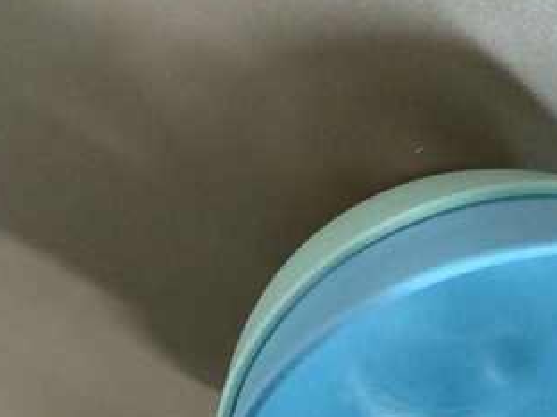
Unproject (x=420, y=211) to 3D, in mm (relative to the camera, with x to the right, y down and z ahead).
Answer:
(30, 1, 147)

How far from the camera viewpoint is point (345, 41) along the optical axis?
16.5 cm

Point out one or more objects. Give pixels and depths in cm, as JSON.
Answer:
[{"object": "green bowl", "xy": [418, 198], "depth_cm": 15.6}]

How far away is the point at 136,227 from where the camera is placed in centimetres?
18.8

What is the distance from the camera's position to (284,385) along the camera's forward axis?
0.584 ft

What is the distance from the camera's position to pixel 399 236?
0.142 metres

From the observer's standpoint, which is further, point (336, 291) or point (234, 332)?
point (234, 332)

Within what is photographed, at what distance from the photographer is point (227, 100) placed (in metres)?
0.171

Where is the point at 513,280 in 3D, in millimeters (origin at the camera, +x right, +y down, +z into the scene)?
(62, 19, 182)

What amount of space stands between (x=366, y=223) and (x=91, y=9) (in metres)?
0.078

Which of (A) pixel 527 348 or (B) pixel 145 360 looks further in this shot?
(B) pixel 145 360

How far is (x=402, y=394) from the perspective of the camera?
0.199m

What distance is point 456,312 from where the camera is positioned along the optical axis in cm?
18.9

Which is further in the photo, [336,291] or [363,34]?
[363,34]

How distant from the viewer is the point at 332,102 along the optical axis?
173mm

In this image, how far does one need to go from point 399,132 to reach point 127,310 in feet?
0.309

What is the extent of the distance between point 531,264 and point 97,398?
141mm

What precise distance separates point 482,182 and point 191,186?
74 mm
